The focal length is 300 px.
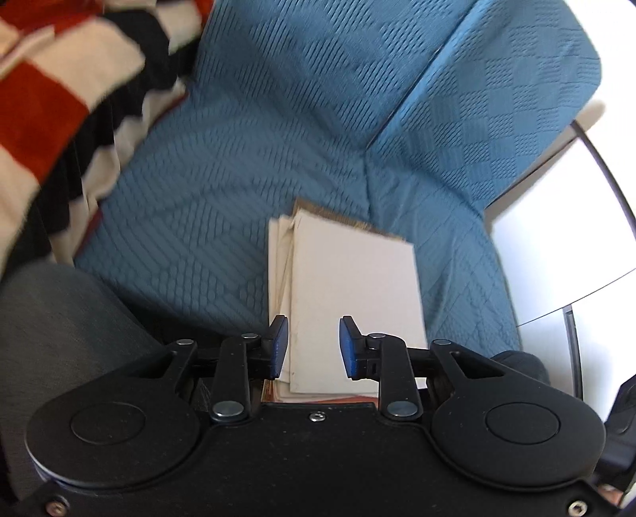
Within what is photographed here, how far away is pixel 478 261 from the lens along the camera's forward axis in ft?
1.865

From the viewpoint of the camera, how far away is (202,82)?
41.9 centimetres

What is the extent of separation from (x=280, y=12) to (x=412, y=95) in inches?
10.27

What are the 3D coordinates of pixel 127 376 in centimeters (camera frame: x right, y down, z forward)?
(-5.2, 3.3, 6.4)

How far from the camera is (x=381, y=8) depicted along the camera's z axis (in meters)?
0.328

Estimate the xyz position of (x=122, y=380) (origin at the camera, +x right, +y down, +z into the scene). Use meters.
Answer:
(-0.051, 0.033, 0.060)

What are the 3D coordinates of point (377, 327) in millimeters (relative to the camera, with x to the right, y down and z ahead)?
(67, 81, 321)

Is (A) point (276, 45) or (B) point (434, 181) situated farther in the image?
(B) point (434, 181)

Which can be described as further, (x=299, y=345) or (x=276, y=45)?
(x=276, y=45)

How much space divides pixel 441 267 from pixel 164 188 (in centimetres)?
45.4

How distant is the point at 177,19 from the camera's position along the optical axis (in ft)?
0.960

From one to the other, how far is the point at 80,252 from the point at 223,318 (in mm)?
176

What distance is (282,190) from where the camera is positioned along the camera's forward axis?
0.408 metres

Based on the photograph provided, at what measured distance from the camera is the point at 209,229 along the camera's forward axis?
331 millimetres

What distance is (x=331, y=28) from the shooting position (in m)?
0.363

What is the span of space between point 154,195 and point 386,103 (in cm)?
40.2

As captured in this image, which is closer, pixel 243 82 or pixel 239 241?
pixel 239 241

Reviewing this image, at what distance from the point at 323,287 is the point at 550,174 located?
710 millimetres

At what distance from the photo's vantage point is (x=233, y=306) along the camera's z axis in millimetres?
302

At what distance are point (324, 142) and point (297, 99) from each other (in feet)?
0.308

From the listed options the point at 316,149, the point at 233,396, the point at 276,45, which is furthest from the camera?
the point at 316,149

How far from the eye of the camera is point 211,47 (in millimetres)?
374

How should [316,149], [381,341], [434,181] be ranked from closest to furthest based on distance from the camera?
[381,341]
[316,149]
[434,181]
